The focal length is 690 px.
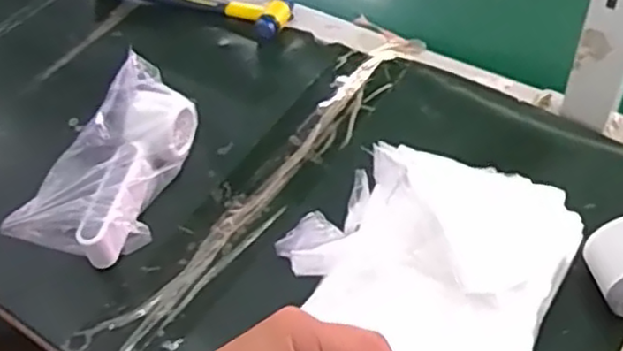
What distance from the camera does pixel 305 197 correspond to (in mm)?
578

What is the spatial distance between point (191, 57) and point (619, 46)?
0.406 metres

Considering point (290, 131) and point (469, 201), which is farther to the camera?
point (290, 131)

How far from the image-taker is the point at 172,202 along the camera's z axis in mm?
606

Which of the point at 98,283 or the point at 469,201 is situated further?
the point at 98,283

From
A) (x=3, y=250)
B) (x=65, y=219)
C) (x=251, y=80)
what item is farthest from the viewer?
(x=251, y=80)

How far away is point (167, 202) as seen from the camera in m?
0.606

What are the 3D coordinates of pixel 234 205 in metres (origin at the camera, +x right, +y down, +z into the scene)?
(-0.066, 0.026, 0.595)

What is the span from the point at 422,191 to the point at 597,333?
16.3cm

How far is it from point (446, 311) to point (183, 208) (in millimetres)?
254

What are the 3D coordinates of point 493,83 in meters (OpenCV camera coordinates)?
(0.172, -0.087, 0.659)

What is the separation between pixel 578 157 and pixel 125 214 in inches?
14.97

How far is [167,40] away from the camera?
0.744 meters

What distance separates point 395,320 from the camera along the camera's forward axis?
1.481 ft

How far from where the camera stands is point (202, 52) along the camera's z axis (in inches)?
28.45

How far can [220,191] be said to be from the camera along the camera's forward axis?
1.996ft

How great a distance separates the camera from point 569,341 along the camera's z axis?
19.26 inches

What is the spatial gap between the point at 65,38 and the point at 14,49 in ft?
0.187

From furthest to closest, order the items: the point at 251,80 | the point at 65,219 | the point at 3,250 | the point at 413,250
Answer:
the point at 251,80 → the point at 3,250 → the point at 65,219 → the point at 413,250

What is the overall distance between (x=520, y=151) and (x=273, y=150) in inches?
8.59

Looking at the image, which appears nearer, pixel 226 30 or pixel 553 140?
pixel 553 140

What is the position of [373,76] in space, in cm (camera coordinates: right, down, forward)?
(5.9, -9.5, 67.0)

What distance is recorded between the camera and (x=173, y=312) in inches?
20.65
